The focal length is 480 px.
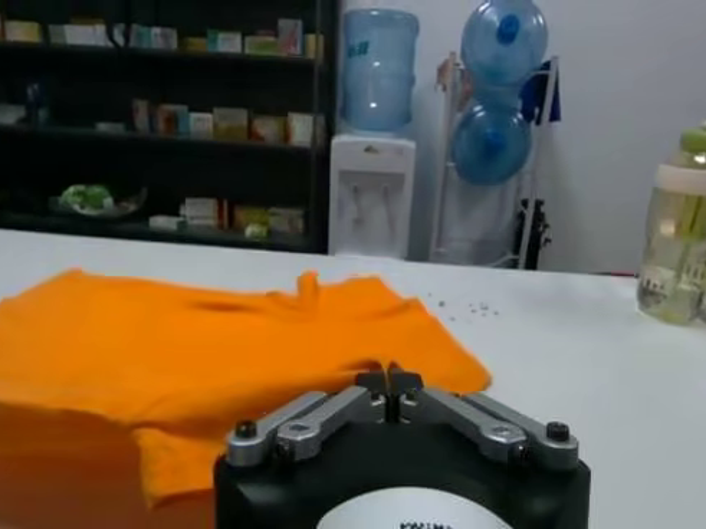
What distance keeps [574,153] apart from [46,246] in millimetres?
1834

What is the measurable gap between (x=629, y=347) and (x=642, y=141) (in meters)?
1.669

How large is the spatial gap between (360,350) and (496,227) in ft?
5.420

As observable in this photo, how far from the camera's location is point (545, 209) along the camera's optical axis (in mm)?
1976

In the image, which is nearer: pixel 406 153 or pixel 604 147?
pixel 406 153

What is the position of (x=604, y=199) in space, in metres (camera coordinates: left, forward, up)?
(-1.039, 1.935, 0.269)

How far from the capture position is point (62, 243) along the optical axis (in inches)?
30.49

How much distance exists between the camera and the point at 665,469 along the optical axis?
0.348 metres

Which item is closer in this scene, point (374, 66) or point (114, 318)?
point (114, 318)

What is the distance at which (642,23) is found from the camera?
171.6 cm

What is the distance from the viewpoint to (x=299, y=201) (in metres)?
2.077

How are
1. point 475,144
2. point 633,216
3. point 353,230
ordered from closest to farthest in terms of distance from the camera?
point 475,144
point 353,230
point 633,216

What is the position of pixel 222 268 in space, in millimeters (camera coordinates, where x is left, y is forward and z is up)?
(190, 698, -5)

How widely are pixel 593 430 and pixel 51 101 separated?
2445 millimetres

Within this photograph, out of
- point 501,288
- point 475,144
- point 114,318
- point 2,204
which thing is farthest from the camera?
point 2,204

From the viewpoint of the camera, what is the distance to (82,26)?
179.1 cm

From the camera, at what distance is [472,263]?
6.720 feet

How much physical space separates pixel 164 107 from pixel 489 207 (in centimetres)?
141.4

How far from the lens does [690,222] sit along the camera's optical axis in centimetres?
53.8

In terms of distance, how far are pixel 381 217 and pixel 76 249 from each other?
1114 mm

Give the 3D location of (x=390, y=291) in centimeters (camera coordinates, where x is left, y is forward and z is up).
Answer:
(-5.1, 63.8, -3.6)

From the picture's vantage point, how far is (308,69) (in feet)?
6.314
